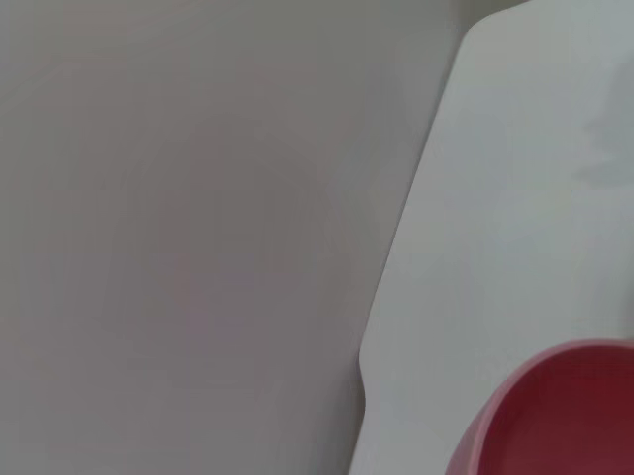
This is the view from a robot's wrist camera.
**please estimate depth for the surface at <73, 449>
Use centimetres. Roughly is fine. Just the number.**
33

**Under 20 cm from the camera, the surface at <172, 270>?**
no

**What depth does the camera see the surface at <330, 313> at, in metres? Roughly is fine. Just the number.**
0.49

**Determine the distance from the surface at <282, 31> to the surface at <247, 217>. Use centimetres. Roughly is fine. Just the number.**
15

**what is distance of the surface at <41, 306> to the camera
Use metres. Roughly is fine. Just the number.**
0.33

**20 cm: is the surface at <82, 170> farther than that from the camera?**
yes

